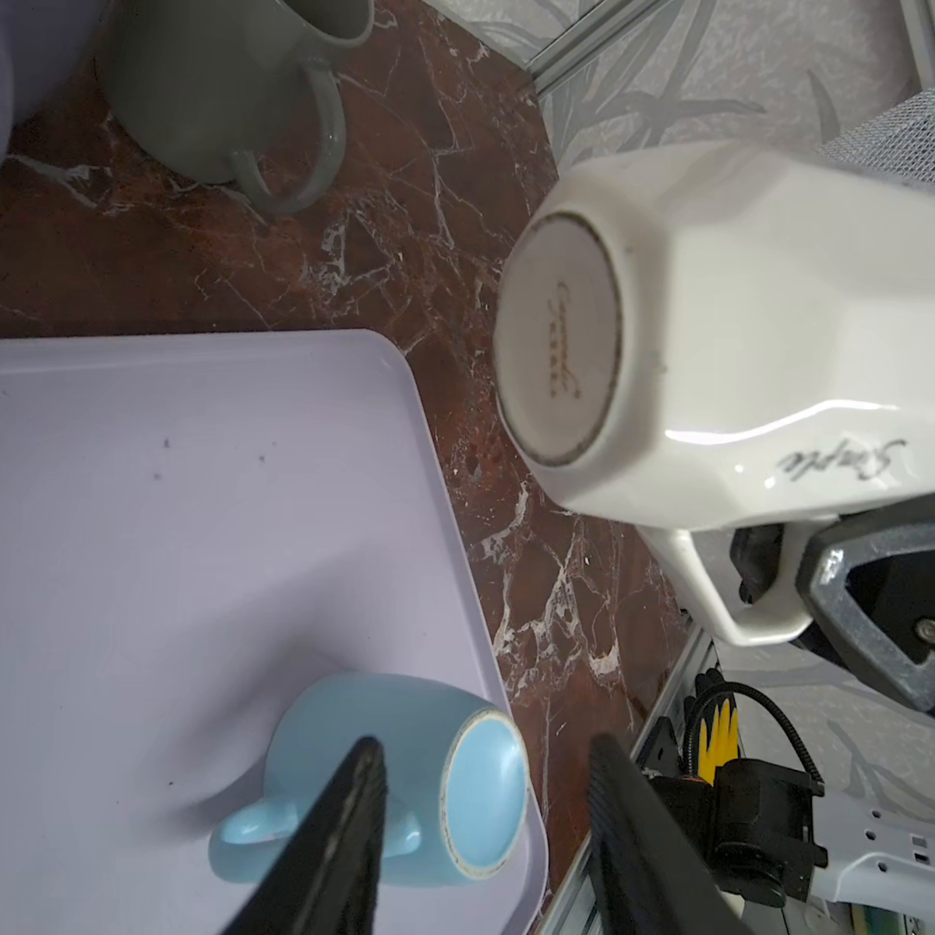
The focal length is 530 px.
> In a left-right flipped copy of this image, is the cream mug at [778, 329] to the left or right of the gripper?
left
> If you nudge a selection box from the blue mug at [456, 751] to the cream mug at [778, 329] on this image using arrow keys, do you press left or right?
right
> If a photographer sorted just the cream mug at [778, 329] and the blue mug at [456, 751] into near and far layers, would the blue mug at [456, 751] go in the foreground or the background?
the background
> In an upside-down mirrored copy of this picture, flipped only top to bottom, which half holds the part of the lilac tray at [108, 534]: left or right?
left
